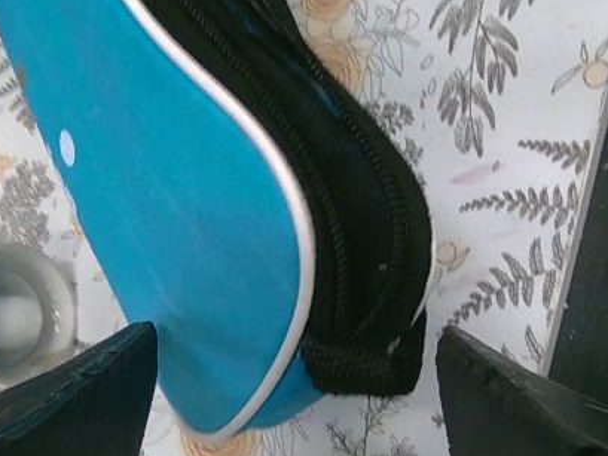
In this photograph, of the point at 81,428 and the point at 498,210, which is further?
the point at 498,210

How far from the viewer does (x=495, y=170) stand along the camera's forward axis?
19.5 cm

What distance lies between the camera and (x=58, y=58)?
0.518ft

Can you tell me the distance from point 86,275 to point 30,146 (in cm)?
9.9

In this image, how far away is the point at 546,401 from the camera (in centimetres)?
9.2

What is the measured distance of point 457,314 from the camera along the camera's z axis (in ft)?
0.627

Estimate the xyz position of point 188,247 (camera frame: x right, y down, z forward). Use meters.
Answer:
(-0.027, 0.005, 0.136)

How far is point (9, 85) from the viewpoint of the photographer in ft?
1.190

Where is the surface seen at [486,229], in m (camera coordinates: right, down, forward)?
(0.060, 0.001, 0.192)

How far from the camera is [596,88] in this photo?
0.184m

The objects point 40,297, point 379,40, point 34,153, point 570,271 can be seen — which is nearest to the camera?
point 570,271

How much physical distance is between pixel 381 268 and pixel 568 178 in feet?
0.317

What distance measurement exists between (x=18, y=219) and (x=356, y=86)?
215 mm

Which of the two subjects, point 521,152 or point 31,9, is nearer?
point 31,9

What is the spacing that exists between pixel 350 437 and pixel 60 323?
16.5cm

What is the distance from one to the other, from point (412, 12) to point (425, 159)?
0.059 meters

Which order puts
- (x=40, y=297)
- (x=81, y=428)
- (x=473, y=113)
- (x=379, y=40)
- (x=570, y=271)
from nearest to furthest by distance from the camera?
(x=81, y=428)
(x=570, y=271)
(x=473, y=113)
(x=379, y=40)
(x=40, y=297)

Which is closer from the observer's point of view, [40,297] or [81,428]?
[81,428]

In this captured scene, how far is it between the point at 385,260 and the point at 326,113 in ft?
0.106

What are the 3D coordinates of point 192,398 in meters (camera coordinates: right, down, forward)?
(-0.030, 0.046, 0.152)

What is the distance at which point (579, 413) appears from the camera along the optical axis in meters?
0.087

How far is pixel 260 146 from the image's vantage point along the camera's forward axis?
0.111 m

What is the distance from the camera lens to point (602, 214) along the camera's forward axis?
175mm
